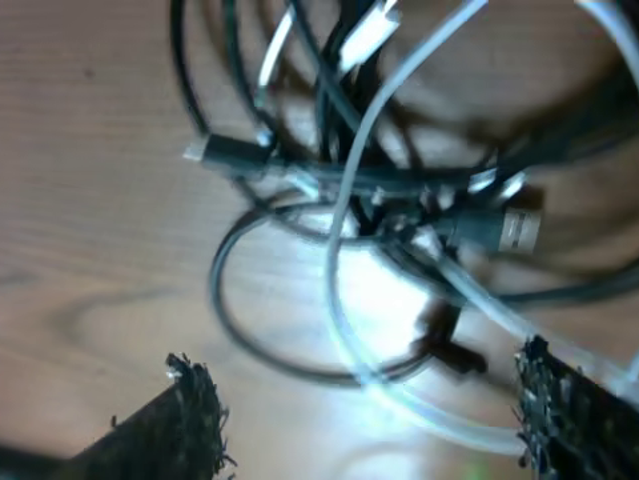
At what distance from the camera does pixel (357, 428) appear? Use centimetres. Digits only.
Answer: 24.6
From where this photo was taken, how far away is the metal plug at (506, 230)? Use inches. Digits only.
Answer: 5.6
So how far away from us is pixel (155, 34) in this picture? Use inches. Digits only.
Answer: 6.0
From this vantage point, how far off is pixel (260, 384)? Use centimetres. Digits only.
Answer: 24.7
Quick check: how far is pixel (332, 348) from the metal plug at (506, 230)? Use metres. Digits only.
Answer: 0.109
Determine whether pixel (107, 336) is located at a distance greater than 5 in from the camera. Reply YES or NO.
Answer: YES.
